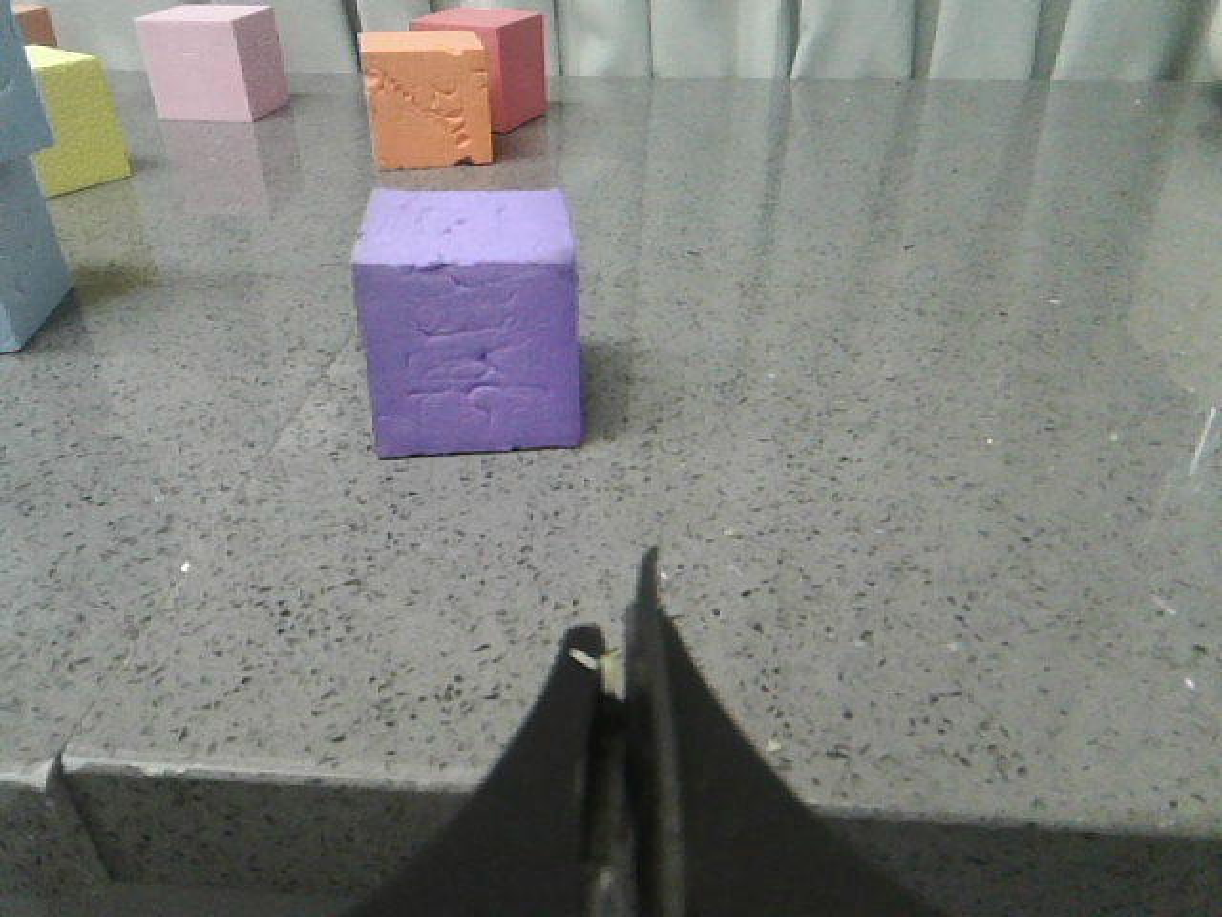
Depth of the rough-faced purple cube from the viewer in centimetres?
25.0 cm.
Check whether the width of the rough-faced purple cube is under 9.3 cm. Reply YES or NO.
YES.
